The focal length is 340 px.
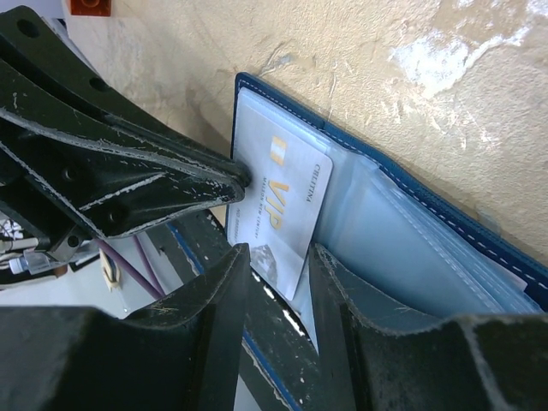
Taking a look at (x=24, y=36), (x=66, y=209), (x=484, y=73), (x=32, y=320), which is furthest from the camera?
(x=66, y=209)

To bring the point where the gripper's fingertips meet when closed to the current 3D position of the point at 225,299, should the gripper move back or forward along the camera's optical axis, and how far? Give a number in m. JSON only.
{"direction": "back", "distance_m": 0.058}

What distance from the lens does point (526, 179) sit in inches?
3.17

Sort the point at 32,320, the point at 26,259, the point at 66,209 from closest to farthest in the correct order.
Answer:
the point at 32,320 → the point at 66,209 → the point at 26,259

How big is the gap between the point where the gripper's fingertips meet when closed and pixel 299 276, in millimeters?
19

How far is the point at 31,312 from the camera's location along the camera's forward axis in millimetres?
34

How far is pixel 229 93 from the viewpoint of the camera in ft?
0.581

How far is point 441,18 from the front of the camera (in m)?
0.086

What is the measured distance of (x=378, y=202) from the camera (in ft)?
0.355

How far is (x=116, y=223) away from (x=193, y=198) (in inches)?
1.88

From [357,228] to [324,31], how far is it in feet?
0.229

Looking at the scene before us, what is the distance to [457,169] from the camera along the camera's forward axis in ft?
0.305

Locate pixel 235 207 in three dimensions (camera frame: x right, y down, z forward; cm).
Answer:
(-2.5, -0.2, 18.3)

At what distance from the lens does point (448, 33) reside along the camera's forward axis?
0.085 metres

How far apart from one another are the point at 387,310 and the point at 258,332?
0.163 meters

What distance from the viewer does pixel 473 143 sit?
88mm

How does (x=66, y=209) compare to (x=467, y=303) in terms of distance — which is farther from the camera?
(x=66, y=209)

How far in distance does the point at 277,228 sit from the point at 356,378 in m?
0.100

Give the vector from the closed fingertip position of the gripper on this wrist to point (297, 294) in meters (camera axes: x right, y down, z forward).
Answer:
(0.010, 0.024, 0.018)

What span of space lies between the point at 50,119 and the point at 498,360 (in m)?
0.159

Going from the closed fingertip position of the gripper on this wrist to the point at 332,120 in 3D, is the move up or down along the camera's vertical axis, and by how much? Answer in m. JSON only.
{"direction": "up", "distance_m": 0.051}

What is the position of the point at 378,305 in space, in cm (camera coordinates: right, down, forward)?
(2.4, 2.3, 8.2)

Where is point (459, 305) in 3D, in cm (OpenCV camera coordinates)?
(4.9, 2.6, 9.2)

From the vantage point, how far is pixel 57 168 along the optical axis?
0.500ft

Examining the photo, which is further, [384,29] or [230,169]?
[230,169]

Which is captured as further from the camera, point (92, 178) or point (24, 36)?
point (92, 178)

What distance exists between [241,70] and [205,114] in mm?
52
